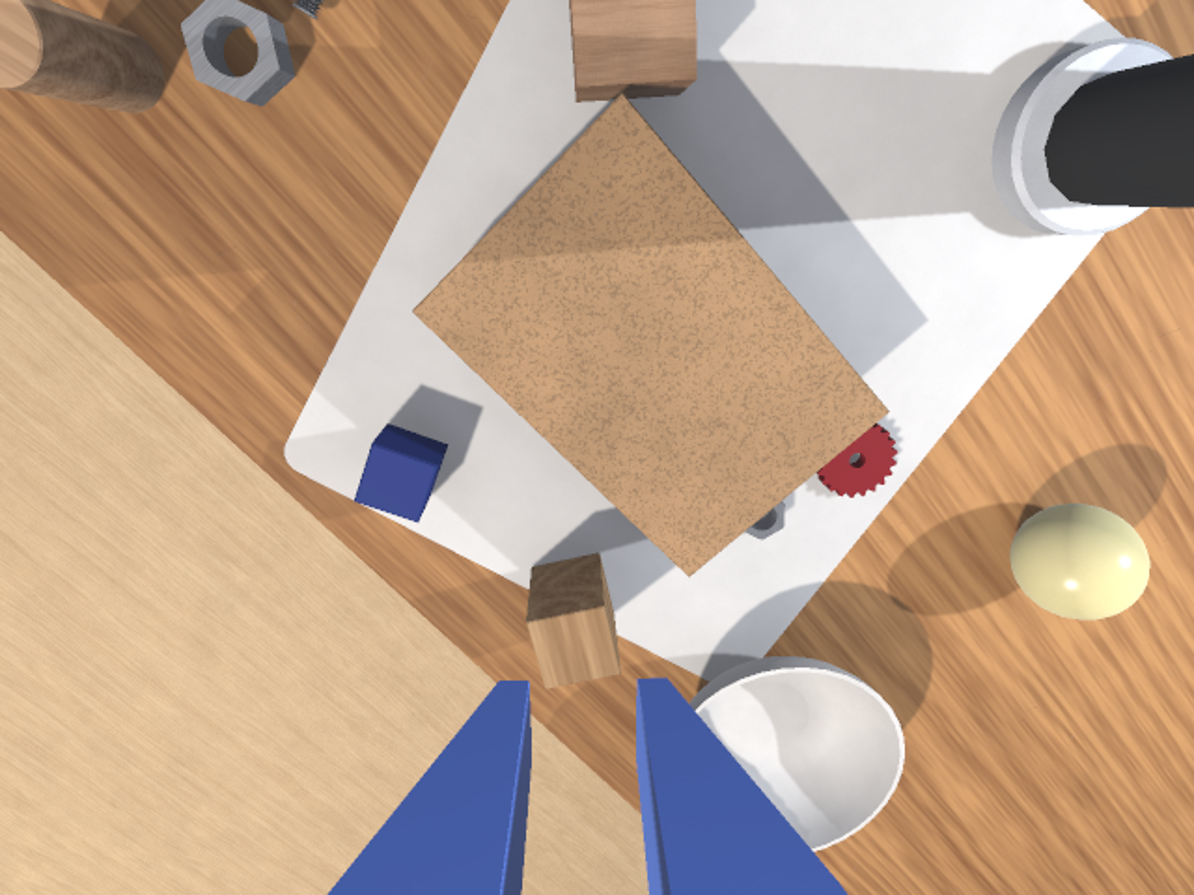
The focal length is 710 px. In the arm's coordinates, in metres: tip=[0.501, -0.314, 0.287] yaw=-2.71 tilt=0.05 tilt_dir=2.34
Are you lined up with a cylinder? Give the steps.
Cylinder: at (75, 58)
Going straight down, the gripper lands at: (573, 391)
Offset right in the picture ≈ -0.194 m
Offset up in the picture ≈ 0.140 m
Picture right, in the arm's axes = (cos(yaw), sin(yaw)) = (cos(-2.71), sin(-2.71)) = (-0.908, -0.418)
Picture up, in the arm's axes = (-sin(yaw), cos(yaw)) = (0.418, -0.908)
Move = offset right × picture right + offset up × picture up = -0.194 × (-0.908, -0.418) + 0.140 × (0.418, -0.908) = (0.235, -0.046) m
Goal = tip + move = (0.501, -0.314) + (0.235, -0.046) = (0.736, -0.360) m
Length of the move = √(0.235² + (-0.046)²) = 0.239 m
Lined up (within 0.02 m)? 0.239 ≥ 0.02, so no
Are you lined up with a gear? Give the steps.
Gear: at (864, 468)
Going straight down, the gripper lands at: (573, 391)
Offset right in the picture ≈ 0.169 m
Offset up in the picture ≈ -0.061 m
Picture right, in the arm's axes = (cos(yaw), sin(yaw)) = (cos(-2.71), sin(-2.71)) = (-0.908, -0.418)
Picture up, in the arm's axes = (-sin(yaw), cos(yaw)) = (0.418, -0.908)
Move = offset right × picture right + offset up × picture up = 0.169 × (-0.908, -0.418) + (-0.061) × (0.418, -0.908) = (-0.179, -0.015) m
Goal = tip + move = (0.501, -0.314) + (-0.179, -0.015) = (0.322, -0.329) m
Length of the move = √((-0.179)² + (-0.015)²) = 0.180 m
Lined up (within 0.02 m)? 0.180 ≥ 0.02, so no
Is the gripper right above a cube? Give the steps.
Cube: at (400, 472)
Going straight down, the gripper lands at: (573, 391)
Offset right in the picture ≈ -0.092 m
Offset up in the picture ≈ -0.048 m
Picture right, in the arm's axes = (cos(yaw), sin(yaw)) = (cos(-2.71), sin(-2.71)) = (-0.908, -0.418)
Picture up, in the arm's axes = (-sin(yaw), cos(yaw)) = (0.418, -0.908)
Move = offset right × picture right + offset up × picture up = -0.092 × (-0.908, -0.418) + (-0.048) × (0.418, -0.908) = (0.063, 0.082) m
Goal = tip + move = (0.501, -0.314) + (0.063, 0.082) = (0.564, -0.232) m
Length of the move = √(0.063² + 0.082²) = 0.103 m
Lined up (within 0.02 m)? 0.103 ≥ 0.02, so no
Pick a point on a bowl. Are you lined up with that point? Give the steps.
Bowl: at (808, 741)
Going straight down, the gripper lands at: (573, 391)
Offset right in the picture ≈ 0.157 m
Offset up in the picture ≈ -0.262 m
Picture right, in the arm's axes = (cos(yaw), sin(yaw)) = (cos(-2.71), sin(-2.71)) = (-0.908, -0.418)
Picture up, in the arm's axes = (-sin(yaw), cos(yaw)) = (0.418, -0.908)
Move = offset right × picture right + offset up × picture up = 0.157 × (-0.908, -0.418) + (-0.262) × (0.418, -0.908) = (-0.252, 0.172) m
Goal = tip + move = (0.501, -0.314) + (-0.252, 0.172) = (0.249, -0.142) m
Length of the move = √((-0.252)² + 0.172²) = 0.305 m
Lined up (within 0.02 m)? 0.305 ≥ 0.02, so no
